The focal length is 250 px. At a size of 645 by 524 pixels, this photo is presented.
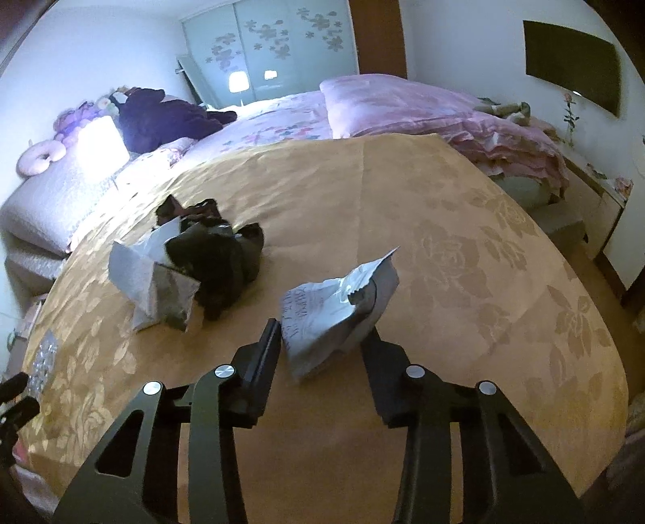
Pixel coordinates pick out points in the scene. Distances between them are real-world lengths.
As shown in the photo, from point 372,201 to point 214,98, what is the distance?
366.6 centimetres

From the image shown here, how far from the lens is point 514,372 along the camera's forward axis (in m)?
0.094

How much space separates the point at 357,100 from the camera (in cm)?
64.7

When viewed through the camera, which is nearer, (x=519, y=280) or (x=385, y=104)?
(x=519, y=280)

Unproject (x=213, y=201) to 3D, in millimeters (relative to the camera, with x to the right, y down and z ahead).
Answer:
(-91, -54, 191)

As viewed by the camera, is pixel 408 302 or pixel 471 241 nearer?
pixel 408 302

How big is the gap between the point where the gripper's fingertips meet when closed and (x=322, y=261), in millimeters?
54

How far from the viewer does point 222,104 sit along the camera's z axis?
2.738 m

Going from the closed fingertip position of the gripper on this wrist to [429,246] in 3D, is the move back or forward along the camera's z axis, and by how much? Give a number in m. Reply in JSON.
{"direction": "forward", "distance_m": 0.035}

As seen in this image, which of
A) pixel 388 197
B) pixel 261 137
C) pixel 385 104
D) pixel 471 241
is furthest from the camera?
pixel 261 137

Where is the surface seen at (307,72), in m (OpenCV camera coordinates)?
(-0.185, -2.586, 2.592)

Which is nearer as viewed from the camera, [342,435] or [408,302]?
[342,435]

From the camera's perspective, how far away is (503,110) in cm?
53.7

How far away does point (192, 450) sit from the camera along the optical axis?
1.67 inches

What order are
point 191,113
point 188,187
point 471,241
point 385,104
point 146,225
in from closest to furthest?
point 471,241 → point 146,225 → point 188,187 → point 385,104 → point 191,113

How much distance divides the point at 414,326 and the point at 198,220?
0.466ft

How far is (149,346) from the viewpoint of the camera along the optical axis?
13.2 centimetres

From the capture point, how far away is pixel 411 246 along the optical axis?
0.545ft

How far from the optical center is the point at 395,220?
7.36 inches

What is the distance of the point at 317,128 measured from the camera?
83.0cm

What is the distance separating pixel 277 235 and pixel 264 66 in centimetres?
355.9

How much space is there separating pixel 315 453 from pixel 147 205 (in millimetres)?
352

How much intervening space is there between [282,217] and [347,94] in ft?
2.771

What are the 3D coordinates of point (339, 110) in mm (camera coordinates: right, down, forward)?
(56, -481, 664)

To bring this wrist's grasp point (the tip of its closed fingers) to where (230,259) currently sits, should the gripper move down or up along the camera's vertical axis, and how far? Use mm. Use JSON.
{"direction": "up", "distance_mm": 40}

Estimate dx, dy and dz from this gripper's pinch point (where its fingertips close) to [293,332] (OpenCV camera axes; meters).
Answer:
(-0.013, -0.007, -0.024)

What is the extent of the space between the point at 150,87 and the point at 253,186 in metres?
2.686
